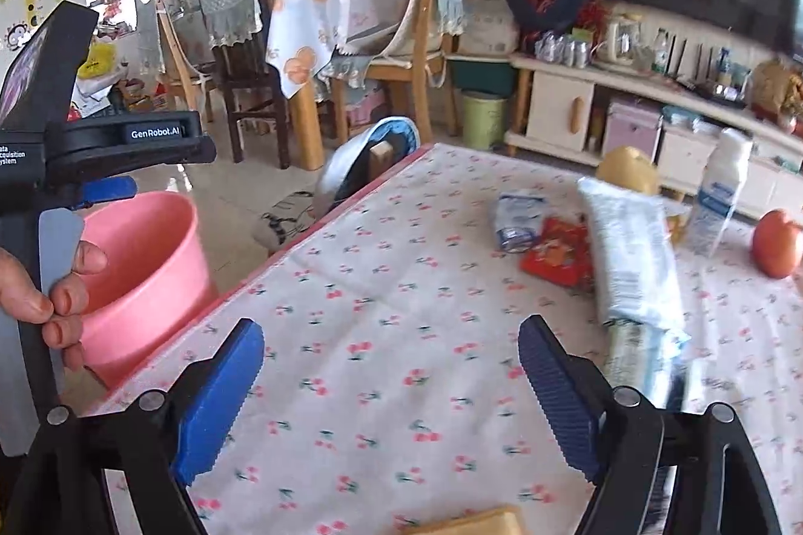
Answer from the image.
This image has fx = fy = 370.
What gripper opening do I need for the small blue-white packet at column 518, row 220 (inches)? Somewhere near 1.8 inches.
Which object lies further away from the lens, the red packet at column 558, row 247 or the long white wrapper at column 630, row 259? That would be the red packet.
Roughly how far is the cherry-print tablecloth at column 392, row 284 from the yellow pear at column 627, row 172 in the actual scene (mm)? My estimate is 276 millimetres.
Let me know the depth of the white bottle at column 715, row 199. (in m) 0.280 metres, roughly.
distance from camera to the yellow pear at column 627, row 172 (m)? The yellow pear at column 627, row 172 sits about 0.343 metres away.
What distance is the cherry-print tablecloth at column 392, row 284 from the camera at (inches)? Approximately 12.1 inches.
